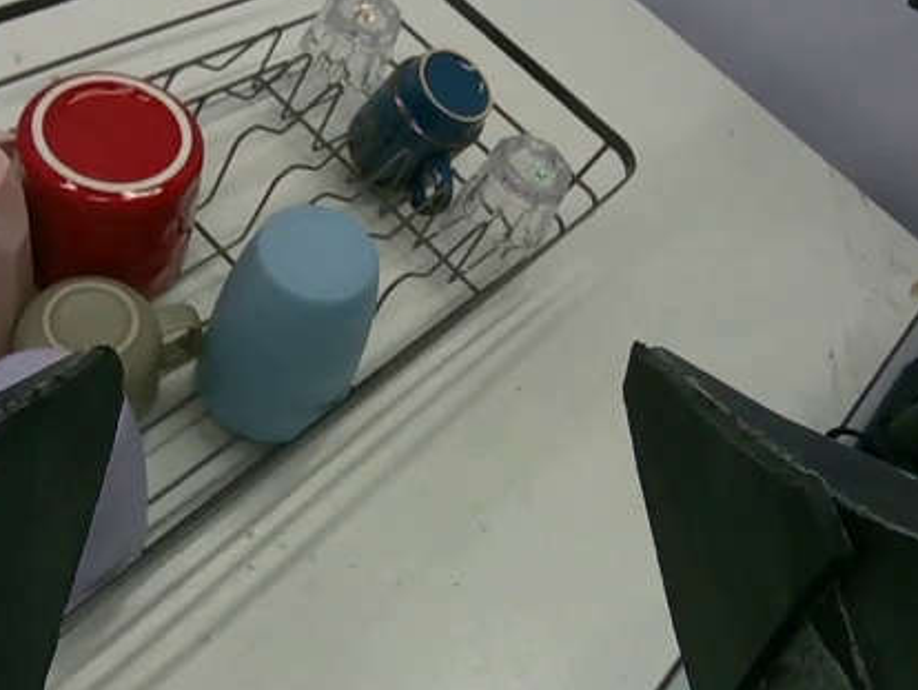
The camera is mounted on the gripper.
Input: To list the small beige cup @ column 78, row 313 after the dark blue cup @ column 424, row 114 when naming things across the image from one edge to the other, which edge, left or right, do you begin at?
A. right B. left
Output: A
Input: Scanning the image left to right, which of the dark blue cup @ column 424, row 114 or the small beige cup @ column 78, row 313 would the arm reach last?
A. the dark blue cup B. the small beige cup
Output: A
